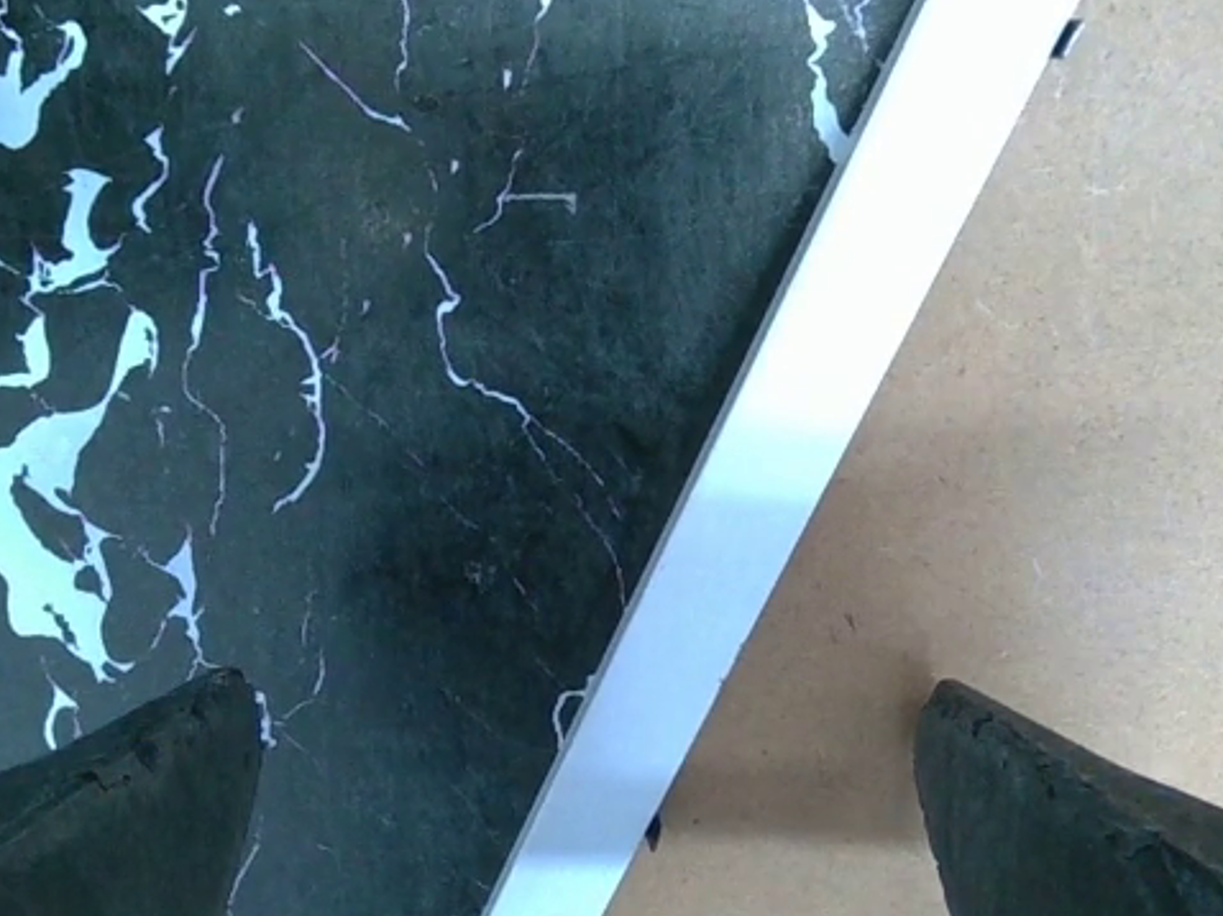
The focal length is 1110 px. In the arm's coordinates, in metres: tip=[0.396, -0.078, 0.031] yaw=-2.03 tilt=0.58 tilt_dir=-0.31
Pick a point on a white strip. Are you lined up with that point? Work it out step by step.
White strip: pixel (922, 180)
Going straight down, the gripper lands at: (596, 663)
Gap right in the image ≈ 0.041 m
Gap up in the image ≈ 0.067 m
Image right, in the arm's axes = (cos(yaw), sin(yaw)) = (cos(-2.03), sin(-2.03)) = (-0.443, -0.896)
Image up, in the arm's axes = (-sin(yaw), cos(yaw)) = (0.896, -0.443)
Move = gap right * image right + gap up * image up = 0.041 * (-0.443, -0.896) + 0.067 * (0.896, -0.443) = (0.042, -0.066) m
New position = tip + move = (0.396, -0.078) + (0.042, -0.066) = (0.438, -0.144) m
Length of the move = sqrt(0.042^2 + (-0.066)^2) = 0.078 m
Lined up (within 0.02 m)? 0.078 >= 0.02, so no
